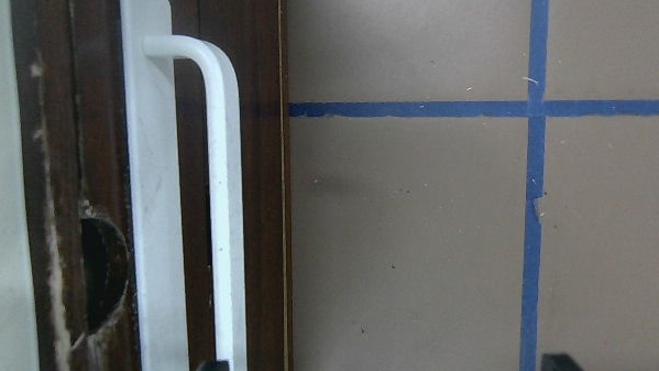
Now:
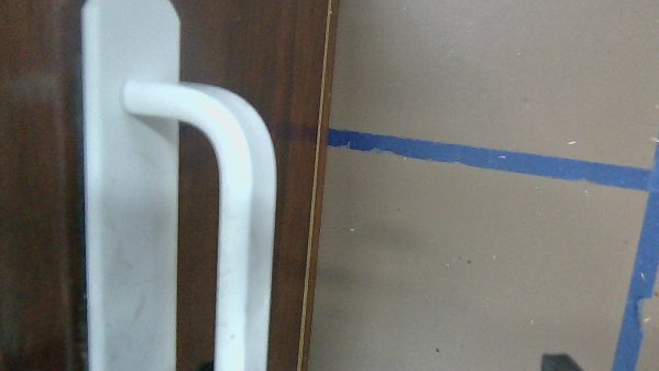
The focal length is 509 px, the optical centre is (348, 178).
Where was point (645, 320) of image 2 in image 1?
[541, 215]
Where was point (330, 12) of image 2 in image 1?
[280, 12]
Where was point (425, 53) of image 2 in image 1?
[355, 36]
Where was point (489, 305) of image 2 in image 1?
[427, 223]
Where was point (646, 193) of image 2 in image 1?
[526, 118]
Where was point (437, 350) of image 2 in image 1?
[393, 267]
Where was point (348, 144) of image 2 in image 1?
[305, 113]
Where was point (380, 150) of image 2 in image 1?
[330, 114]
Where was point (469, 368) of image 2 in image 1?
[419, 277]
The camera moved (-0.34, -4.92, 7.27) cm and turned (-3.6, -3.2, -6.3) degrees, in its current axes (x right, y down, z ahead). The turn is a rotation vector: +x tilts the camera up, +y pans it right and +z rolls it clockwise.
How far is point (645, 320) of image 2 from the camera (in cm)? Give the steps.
In image 1: (541, 215)
Lens distortion: small
Corrected for the turn = (541, 215) rotated by (3.6, 3.2, 6.3) degrees = (570, 206)
Shift in y = 206 - 320 = -114 px
Pixels from centre = 206 - 178 = 28 px
Depth = (focal length * move down - pixels from centre * move ahead) / shift = (509 * (-4.92) - 28 * 7.27) / (-114) = (-2504.28 - 203.56) / (-114) = -2707.84 / (-114) = 23.8 cm
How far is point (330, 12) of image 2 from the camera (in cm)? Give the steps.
In image 1: (280, 12)
Lens distortion: small
Corrected for the turn = (280, 12) rotated by (3.6, 3.2, 6.3) degrees = (328, -28)
Shift in y = -28 - 12 = -40 px
Pixels from centre = -28 - 178 = -206 px
Depth = (focal length * move down - pixels from centre * move ahead) / shift = (509 * (-4.92) - (-206) * 7.27) / (-40) = (-2504.28 - (-1497.62)) / (-40) = -1006.66 / (-40) = 25.2 cm
